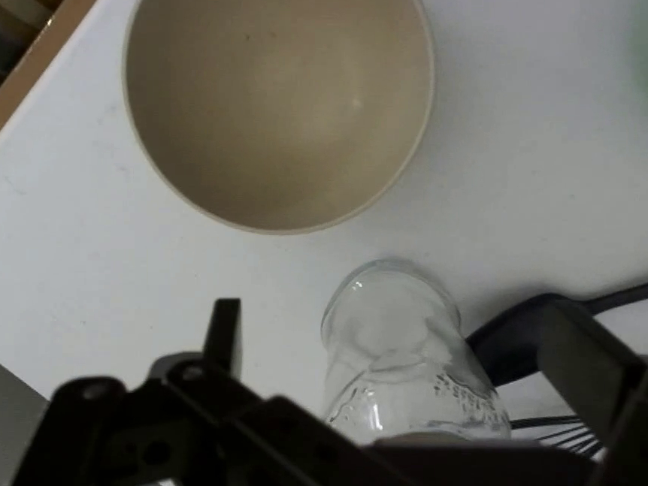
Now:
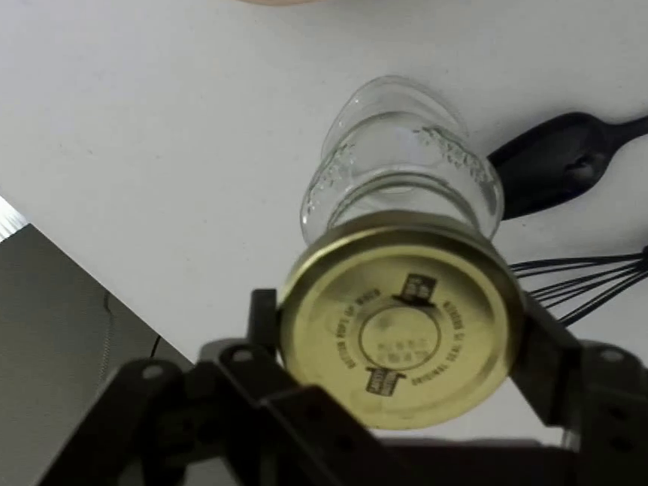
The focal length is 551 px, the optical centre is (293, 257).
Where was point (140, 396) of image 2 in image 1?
on the gripper
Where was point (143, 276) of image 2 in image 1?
hidden
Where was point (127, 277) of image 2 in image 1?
hidden
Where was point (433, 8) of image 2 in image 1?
[416, 204]
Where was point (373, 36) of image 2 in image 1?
[361, 226]
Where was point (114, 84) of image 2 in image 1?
[110, 265]
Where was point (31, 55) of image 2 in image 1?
[26, 240]
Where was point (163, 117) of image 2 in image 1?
[159, 293]
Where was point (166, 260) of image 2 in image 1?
hidden
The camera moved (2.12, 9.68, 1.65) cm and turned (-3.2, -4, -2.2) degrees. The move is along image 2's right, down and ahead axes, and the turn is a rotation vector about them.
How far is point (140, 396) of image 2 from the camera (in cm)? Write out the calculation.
Match in image 1: it moves with the camera, so can't triangulate
Estimated depth ≈ 10.4 cm
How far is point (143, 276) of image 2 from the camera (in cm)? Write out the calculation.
Match in image 1: hidden, so can't triangulate
Estimated depth ≈ 44.6 cm
